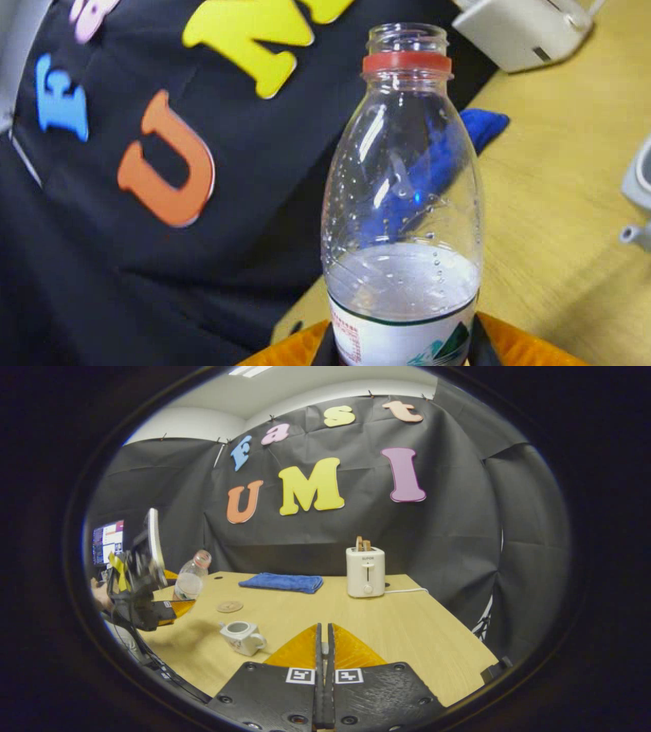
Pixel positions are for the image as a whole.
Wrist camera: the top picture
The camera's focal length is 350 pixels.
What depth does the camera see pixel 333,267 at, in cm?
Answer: ~10.1 cm
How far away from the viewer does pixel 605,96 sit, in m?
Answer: ~0.244 m
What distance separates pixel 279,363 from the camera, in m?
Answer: ~0.101 m
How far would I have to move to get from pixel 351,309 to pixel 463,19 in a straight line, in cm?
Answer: ~53.8 cm
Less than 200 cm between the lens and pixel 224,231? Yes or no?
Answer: yes
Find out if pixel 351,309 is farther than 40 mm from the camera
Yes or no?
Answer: yes
